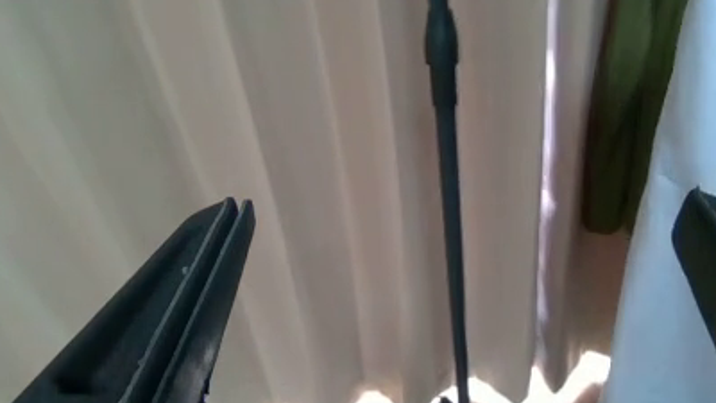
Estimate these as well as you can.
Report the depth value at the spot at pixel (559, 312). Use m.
around 1.032 m
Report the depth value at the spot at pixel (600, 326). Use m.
around 1.075 m
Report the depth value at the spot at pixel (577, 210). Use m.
around 0.935 m
